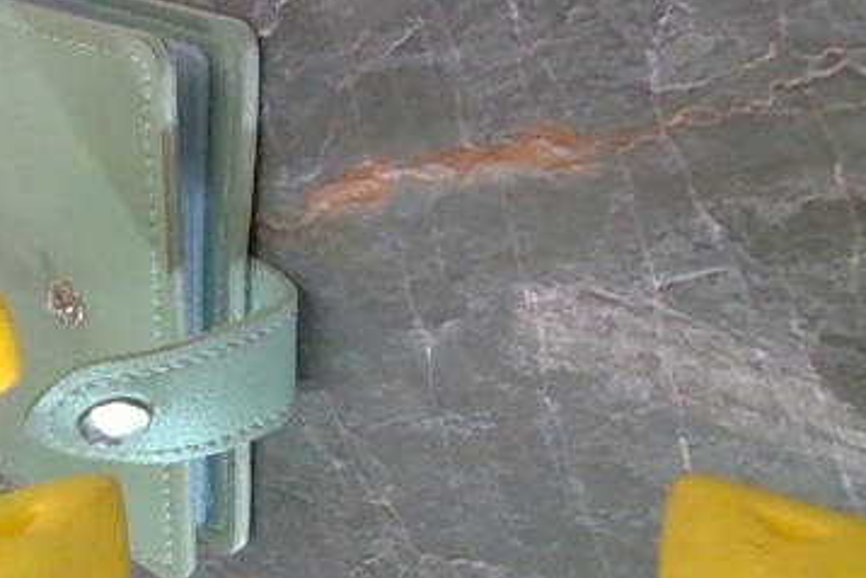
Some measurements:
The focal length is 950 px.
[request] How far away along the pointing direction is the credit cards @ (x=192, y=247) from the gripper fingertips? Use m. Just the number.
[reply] 0.06
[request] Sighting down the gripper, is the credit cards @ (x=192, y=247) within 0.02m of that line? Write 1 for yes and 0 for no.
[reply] 0
